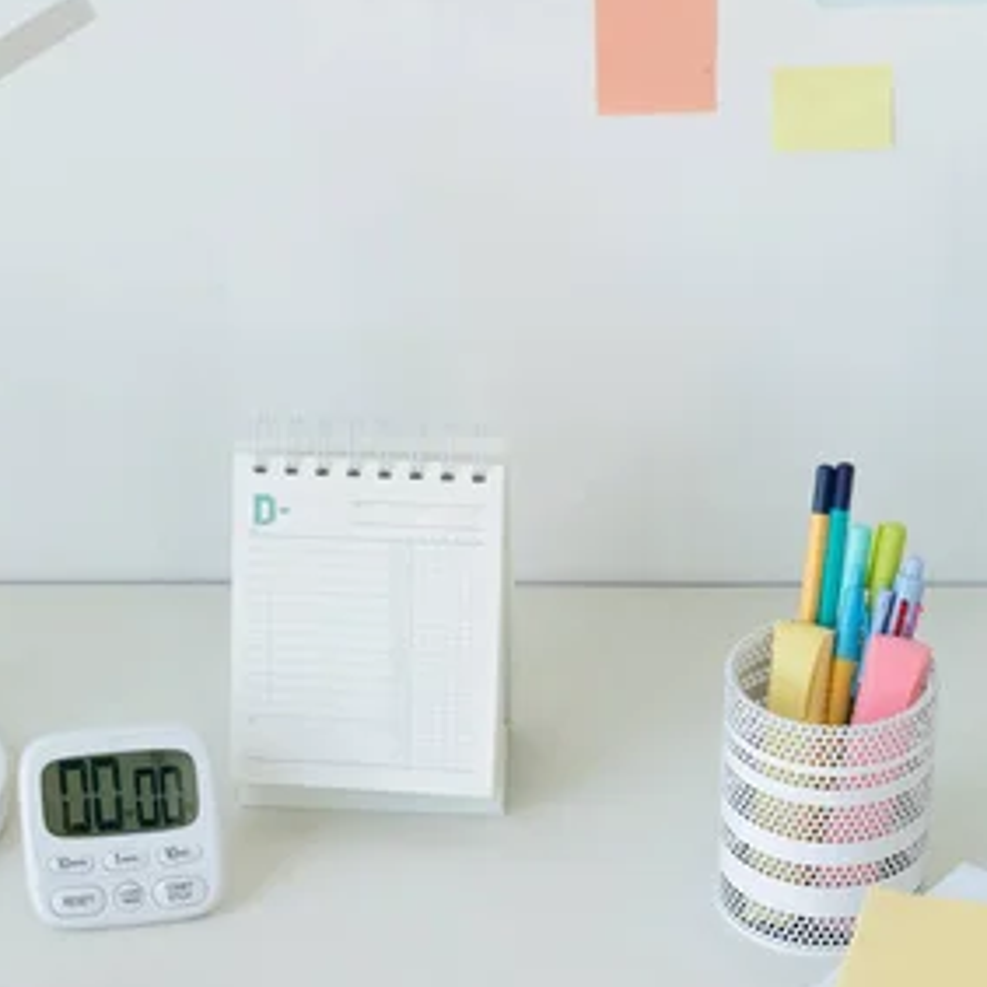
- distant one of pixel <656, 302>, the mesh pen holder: Pixel <656, 302>.
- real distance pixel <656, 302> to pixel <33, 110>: 1ft.
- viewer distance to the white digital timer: 5ft.
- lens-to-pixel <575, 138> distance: 6ft.
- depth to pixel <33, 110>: 6ft.
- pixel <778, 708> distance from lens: 5ft.
